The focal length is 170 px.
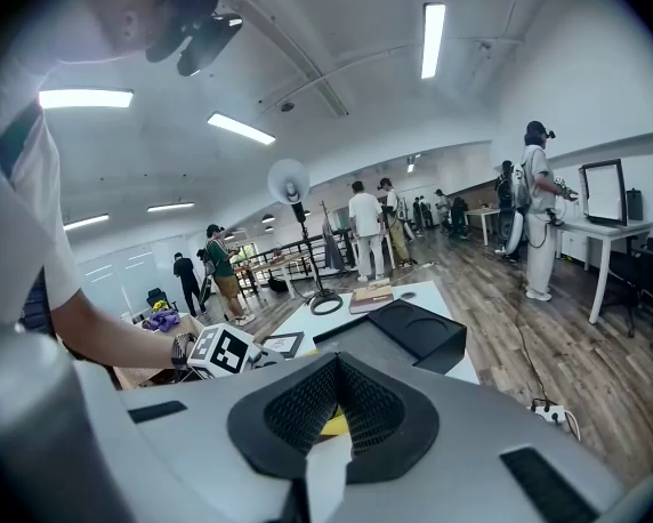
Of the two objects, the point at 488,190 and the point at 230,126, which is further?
the point at 488,190

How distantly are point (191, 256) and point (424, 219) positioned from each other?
319.77 inches

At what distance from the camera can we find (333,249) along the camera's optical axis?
11.597ft

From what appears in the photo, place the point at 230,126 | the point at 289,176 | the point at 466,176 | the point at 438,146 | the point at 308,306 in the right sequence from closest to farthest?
the point at 289,176
the point at 308,306
the point at 230,126
the point at 438,146
the point at 466,176

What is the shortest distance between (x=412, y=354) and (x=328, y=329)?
33.4 centimetres

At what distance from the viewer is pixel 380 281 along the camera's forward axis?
0.73 metres

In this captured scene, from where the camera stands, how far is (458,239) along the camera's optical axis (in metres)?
3.85

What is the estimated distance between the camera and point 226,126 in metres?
1.80

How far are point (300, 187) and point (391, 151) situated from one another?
10.650 feet

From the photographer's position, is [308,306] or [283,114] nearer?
[308,306]

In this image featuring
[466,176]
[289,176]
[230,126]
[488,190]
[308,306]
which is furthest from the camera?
[466,176]

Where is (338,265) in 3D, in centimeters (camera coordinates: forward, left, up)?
(359.5, -24.8, -8.2)

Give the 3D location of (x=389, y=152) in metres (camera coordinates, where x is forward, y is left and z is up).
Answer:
(2.938, -1.193, 2.130)

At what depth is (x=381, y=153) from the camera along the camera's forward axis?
3.01 meters

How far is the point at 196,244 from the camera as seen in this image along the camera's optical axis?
5156mm

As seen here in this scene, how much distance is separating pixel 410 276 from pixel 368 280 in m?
0.75

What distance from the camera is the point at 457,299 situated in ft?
5.29

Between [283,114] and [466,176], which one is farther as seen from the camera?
[466,176]

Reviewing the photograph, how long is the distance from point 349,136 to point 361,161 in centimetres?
59.6

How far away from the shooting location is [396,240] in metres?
3.17

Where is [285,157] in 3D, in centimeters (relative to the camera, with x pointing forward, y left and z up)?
(378.9, 98.4, 249.4)

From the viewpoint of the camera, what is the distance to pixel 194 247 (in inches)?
199.99

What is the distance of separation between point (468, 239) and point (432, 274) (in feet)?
7.84
